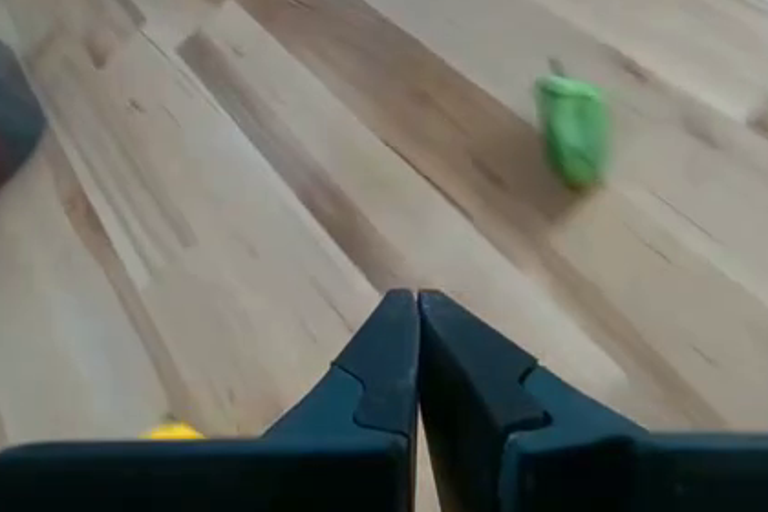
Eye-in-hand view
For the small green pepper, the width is 22 millimetres.
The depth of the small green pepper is 202 millimetres.
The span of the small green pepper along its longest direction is 41 millimetres.
